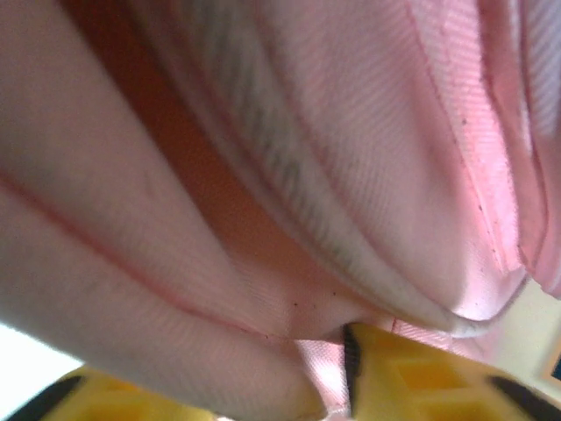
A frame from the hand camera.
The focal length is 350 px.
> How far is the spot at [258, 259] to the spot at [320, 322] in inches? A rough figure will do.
about 1 inch
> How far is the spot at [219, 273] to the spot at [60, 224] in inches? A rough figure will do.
about 1 inch
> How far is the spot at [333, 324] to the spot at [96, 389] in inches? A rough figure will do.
about 2 inches
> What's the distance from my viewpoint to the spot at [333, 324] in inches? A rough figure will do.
about 4 inches
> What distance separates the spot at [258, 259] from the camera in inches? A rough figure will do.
about 3 inches
